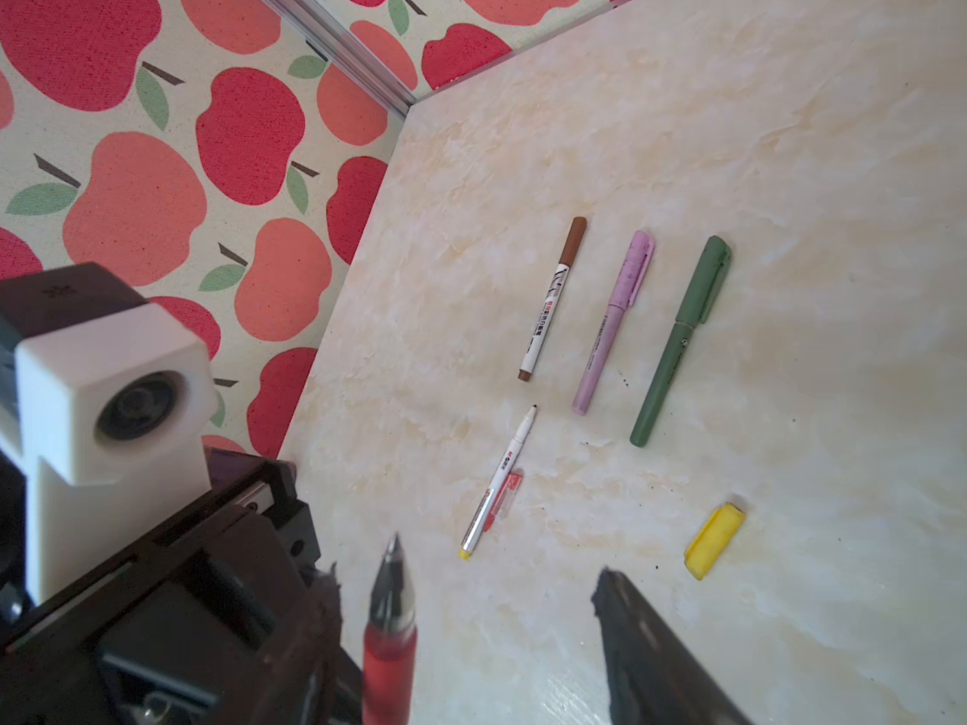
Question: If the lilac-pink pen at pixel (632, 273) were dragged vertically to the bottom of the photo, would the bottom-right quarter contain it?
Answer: yes

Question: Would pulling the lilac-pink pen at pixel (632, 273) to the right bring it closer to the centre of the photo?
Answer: no

